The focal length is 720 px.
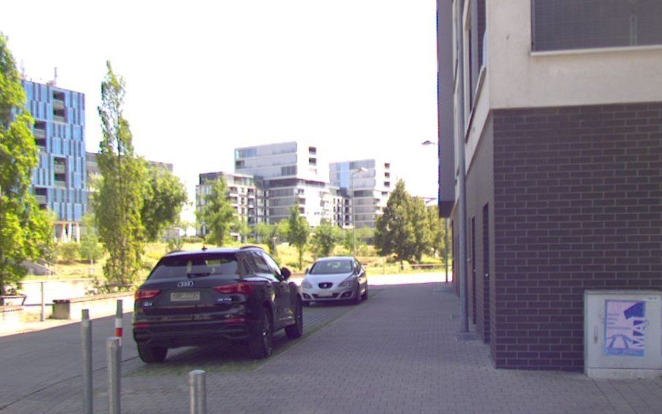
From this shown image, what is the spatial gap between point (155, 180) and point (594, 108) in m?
35.5

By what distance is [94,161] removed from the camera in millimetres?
25978

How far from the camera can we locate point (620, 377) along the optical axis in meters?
7.61

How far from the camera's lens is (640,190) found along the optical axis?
808cm

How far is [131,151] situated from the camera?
25976 mm

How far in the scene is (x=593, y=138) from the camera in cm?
825

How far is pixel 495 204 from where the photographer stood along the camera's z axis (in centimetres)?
878

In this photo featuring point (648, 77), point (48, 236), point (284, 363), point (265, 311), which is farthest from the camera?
point (48, 236)

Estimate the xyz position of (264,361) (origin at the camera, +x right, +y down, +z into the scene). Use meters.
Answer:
(-0.91, 2.07, 9.90)

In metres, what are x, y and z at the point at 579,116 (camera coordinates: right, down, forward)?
(2.86, -1.00, 8.29)

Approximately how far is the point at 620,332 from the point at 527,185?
1.91 metres

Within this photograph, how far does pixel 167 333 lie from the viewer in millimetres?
9531

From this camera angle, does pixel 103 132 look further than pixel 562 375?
Yes

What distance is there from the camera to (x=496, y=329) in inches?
342

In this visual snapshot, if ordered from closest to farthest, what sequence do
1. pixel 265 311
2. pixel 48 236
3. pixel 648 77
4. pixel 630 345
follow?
pixel 630 345
pixel 648 77
pixel 265 311
pixel 48 236

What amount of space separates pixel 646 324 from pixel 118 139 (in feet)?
70.8

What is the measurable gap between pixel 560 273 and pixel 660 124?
196 centimetres

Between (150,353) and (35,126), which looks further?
(35,126)

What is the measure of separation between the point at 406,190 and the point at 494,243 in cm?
5619

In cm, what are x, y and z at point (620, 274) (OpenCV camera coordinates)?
(329, 75, 807)

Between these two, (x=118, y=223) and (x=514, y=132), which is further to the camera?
(x=118, y=223)

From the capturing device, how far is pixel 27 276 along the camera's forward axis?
1889 cm

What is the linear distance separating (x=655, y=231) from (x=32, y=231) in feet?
51.8
